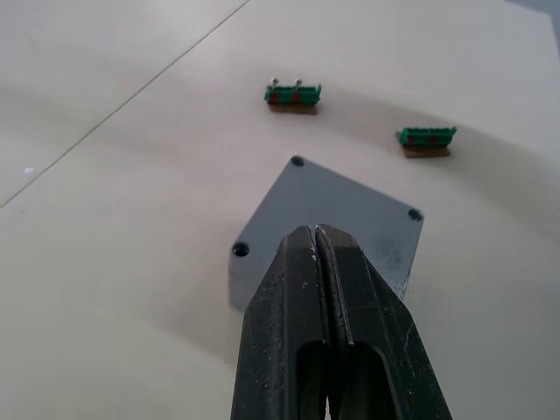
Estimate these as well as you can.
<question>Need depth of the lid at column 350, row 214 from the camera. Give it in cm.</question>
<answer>17.7</answer>
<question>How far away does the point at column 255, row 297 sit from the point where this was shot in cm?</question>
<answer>6.8</answer>
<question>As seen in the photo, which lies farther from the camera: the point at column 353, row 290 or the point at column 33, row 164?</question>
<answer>point at column 33, row 164</answer>
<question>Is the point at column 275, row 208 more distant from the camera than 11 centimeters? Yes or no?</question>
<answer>yes</answer>
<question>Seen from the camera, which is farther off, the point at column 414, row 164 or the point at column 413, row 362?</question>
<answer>point at column 414, row 164</answer>
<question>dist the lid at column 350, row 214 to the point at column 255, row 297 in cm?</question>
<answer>11.7</answer>
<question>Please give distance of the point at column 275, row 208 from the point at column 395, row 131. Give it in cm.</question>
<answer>19.6</answer>
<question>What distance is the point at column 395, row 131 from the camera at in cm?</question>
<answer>31.8</answer>
